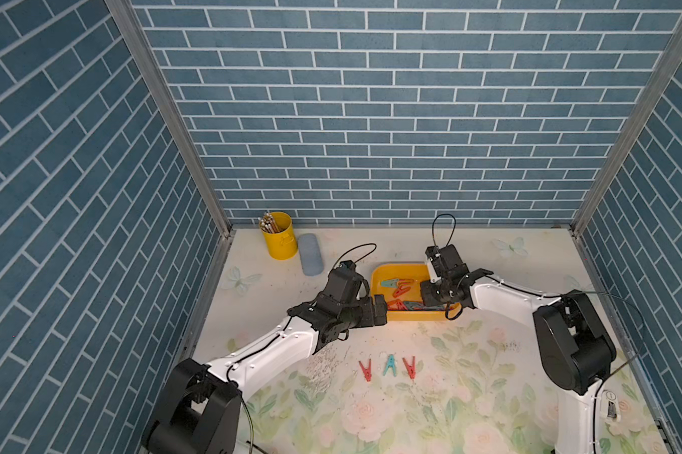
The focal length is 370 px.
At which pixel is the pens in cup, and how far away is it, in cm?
(267, 223), 100.0 cm
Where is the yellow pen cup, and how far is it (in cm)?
(282, 244), 107.7 cm
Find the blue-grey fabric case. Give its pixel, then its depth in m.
(311, 257), 1.120 m
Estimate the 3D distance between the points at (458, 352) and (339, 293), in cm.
42.3
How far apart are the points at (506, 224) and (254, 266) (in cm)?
83.6
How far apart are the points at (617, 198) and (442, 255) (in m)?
0.635
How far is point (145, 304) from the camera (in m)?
0.856
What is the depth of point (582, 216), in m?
1.226
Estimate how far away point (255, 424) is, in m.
0.837
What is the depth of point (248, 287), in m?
1.076
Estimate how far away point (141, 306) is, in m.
0.844
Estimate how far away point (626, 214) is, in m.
1.036
